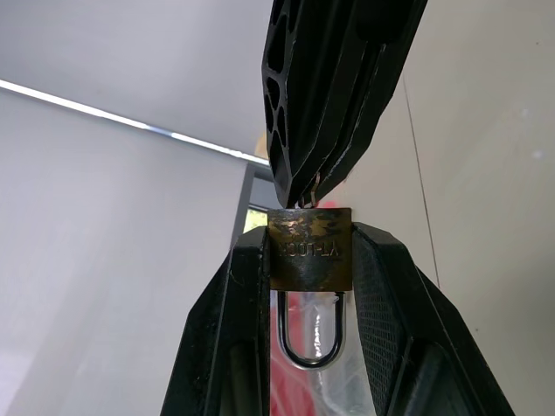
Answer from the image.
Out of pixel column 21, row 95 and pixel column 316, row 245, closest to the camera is pixel column 316, row 245.
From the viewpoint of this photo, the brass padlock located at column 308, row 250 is nine centimetres away.
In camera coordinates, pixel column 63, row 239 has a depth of eighty centimetres.
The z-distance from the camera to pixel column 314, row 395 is twenty-nine centimetres.
